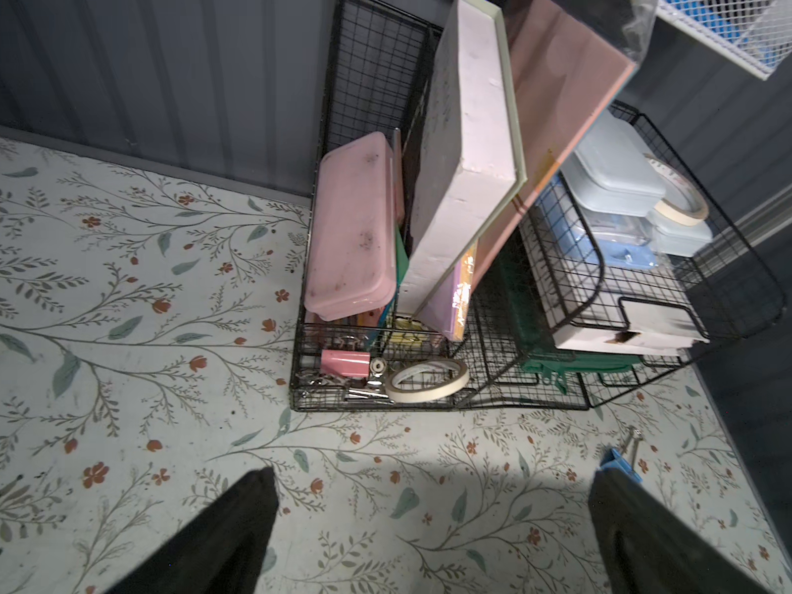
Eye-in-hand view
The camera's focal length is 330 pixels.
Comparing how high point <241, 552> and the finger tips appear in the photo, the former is lower.
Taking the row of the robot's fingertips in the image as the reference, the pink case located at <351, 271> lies above it.
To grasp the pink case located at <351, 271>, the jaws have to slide left.
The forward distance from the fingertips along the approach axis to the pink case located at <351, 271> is 9 inches.
